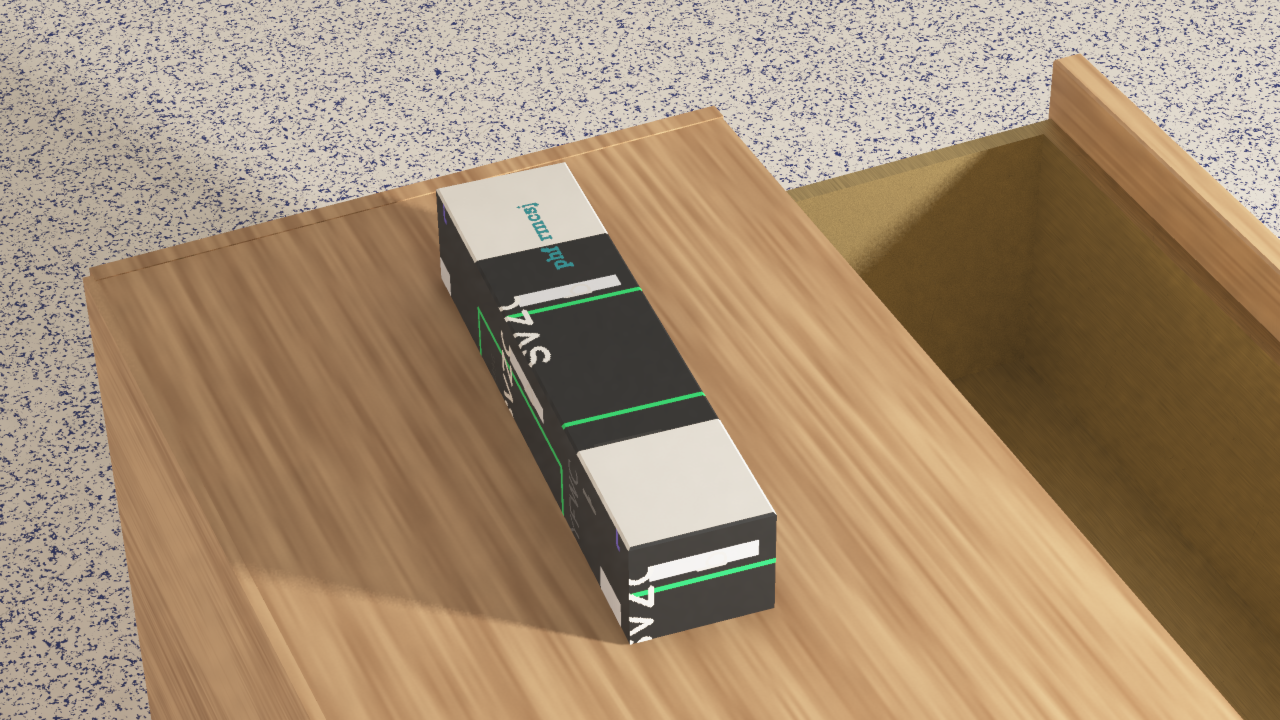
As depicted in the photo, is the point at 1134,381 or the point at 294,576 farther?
the point at 1134,381

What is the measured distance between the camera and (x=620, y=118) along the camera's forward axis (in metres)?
1.630

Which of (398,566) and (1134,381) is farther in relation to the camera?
(1134,381)

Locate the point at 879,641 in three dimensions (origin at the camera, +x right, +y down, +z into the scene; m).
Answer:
(0.070, 0.082, 0.866)

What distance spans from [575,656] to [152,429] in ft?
0.594

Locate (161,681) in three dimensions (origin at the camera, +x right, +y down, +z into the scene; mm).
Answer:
(-175, 117, 1089)

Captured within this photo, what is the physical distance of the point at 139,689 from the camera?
50.55 inches

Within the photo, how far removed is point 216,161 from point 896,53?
0.386 meters

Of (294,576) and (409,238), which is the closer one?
(294,576)

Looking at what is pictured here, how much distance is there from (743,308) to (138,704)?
0.413 m

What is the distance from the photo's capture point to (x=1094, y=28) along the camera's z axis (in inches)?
66.87

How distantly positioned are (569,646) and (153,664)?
0.281 m

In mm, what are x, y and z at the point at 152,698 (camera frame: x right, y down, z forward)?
(-184, 127, 1121)

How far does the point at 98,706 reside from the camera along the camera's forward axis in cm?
127.6

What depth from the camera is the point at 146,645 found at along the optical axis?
1099 millimetres

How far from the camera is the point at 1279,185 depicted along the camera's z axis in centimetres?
157.4

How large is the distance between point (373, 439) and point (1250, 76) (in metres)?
0.853

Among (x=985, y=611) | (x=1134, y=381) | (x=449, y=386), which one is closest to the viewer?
(x=985, y=611)

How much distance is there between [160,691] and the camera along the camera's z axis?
1.098 metres

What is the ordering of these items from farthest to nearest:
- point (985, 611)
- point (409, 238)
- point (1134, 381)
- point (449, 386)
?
point (1134, 381) > point (409, 238) > point (449, 386) > point (985, 611)

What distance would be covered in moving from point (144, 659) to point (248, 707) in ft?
0.631

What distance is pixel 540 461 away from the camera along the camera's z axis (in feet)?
3.030

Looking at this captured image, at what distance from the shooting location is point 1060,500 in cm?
113.4
